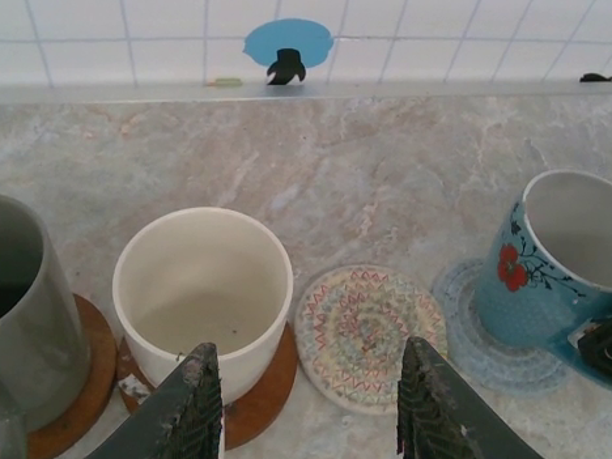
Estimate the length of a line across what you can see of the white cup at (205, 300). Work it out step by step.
Actual span ≈ 8.0 cm
Opposite edges: (112, 277), (286, 321)
Span in pixels = √((286 - 112)² + (321 - 277)²) = 179 px
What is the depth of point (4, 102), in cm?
45.6
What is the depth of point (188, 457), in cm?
7.4
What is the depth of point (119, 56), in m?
0.492
